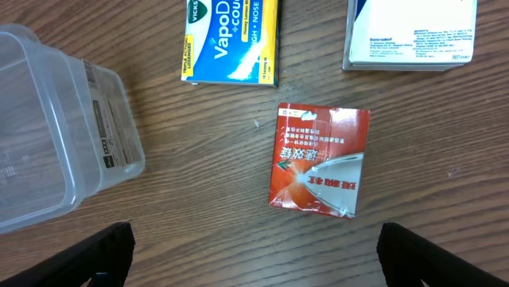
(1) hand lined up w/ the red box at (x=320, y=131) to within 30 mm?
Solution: No
